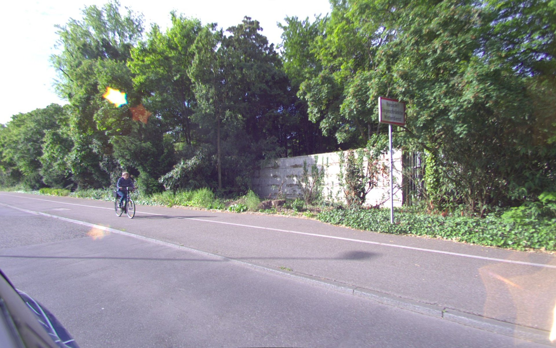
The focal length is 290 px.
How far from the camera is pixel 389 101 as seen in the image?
23.1 ft

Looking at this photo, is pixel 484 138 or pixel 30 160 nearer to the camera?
pixel 484 138

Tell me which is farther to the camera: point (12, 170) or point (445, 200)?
point (12, 170)

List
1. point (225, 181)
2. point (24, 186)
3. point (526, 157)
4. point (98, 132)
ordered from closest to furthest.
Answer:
point (526, 157) → point (225, 181) → point (98, 132) → point (24, 186)

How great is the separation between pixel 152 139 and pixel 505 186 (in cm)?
1669

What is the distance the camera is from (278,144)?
1915cm

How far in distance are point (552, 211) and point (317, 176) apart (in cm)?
1063

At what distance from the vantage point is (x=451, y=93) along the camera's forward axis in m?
6.79

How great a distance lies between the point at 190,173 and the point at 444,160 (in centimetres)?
1392

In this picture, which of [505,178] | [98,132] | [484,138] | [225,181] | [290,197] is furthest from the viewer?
[98,132]

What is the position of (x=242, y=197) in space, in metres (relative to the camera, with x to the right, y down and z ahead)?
(-1.22, 0.93, 11.45)

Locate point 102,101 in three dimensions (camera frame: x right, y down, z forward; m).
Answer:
(-11.74, -4.79, 19.88)

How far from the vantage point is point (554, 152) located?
730 centimetres

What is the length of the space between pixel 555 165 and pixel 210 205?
1005 cm

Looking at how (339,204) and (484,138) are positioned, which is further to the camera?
(484,138)

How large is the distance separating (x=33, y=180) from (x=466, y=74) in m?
45.0

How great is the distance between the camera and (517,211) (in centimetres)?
577

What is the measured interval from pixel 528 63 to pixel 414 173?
5687 millimetres

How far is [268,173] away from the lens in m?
19.3

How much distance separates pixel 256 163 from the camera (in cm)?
2046

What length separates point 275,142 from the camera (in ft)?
65.0

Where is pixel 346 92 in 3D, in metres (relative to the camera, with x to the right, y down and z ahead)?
(1.91, -2.06, 7.59)

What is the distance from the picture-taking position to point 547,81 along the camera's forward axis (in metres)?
6.27
